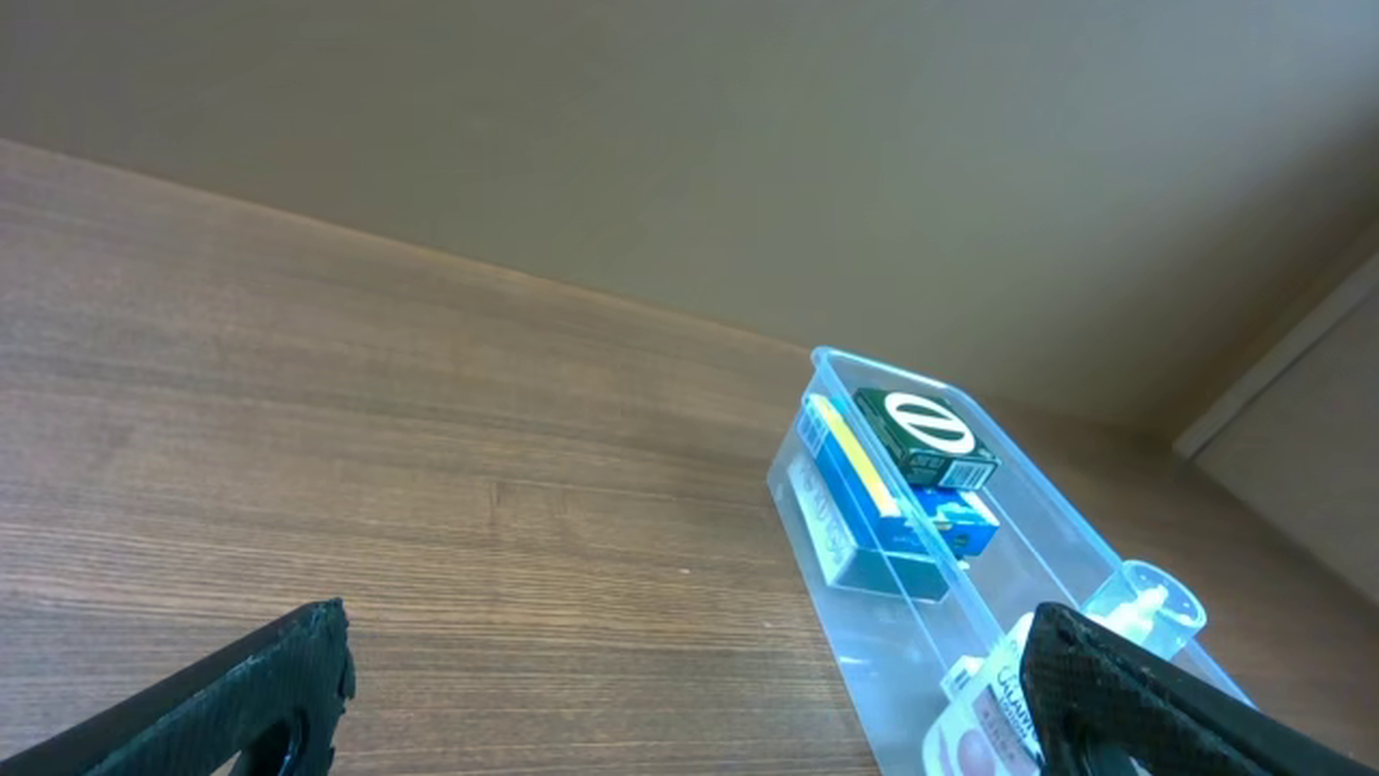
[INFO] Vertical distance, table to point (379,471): 0.0 inches
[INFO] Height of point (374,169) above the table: 2.1 inches
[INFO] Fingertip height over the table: 7.0 inches
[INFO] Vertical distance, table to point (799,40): 10.0 inches
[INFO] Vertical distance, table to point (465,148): 3.5 inches
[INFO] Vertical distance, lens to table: 9.8 inches
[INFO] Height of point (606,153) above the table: 4.7 inches
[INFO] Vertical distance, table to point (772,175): 5.9 inches
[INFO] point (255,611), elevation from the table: 0.0 inches
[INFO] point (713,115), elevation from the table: 7.0 inches
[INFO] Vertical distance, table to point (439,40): 6.2 inches
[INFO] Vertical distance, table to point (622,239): 2.1 inches
